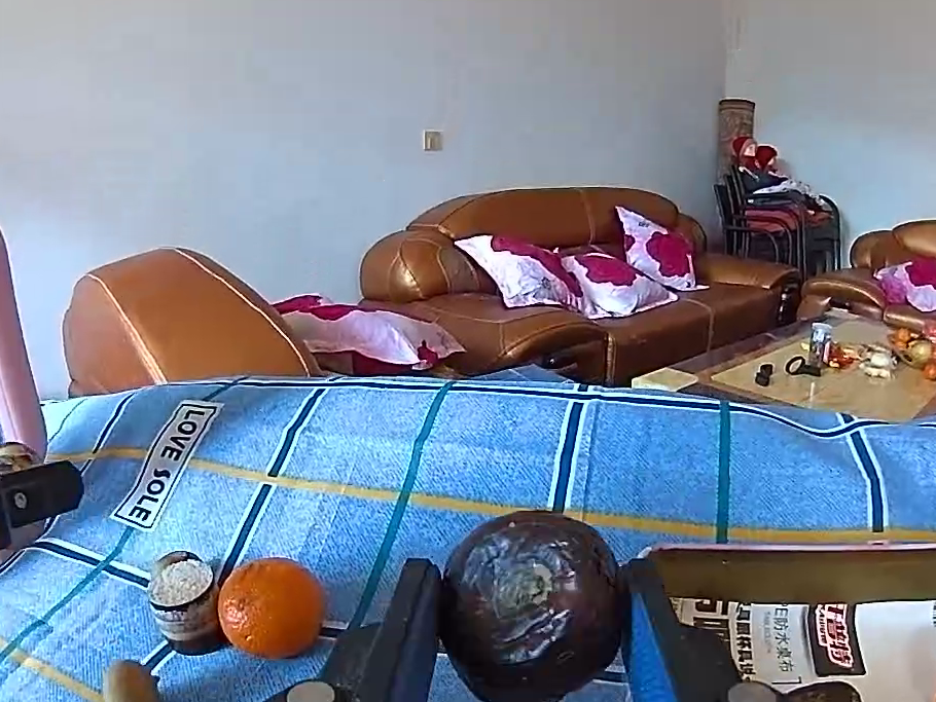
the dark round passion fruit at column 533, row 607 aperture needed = 35 mm
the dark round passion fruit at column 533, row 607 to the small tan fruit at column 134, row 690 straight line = 188 mm
